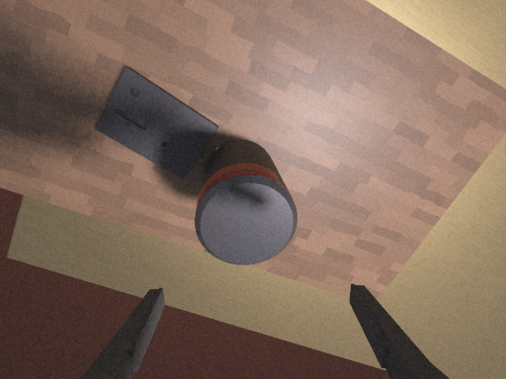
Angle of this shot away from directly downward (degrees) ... 24
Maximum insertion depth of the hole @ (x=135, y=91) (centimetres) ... 0.5
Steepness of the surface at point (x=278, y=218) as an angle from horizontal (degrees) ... 0
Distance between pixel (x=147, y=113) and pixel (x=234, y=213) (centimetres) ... 13.7
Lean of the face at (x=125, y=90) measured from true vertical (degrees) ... 89
